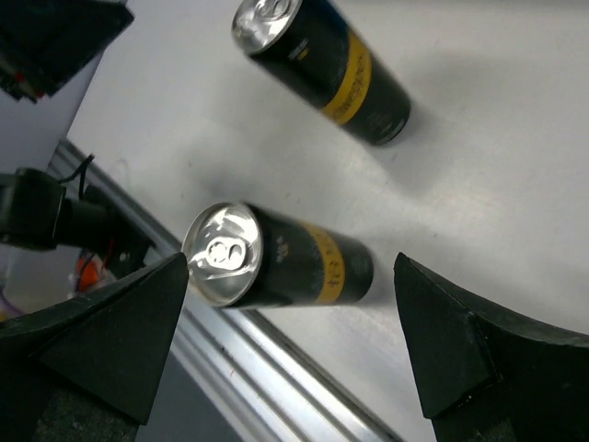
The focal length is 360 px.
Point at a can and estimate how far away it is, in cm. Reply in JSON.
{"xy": [254, 257], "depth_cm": 17.0}
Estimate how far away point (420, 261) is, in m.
0.269
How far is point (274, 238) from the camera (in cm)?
17.7
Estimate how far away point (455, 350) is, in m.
0.088
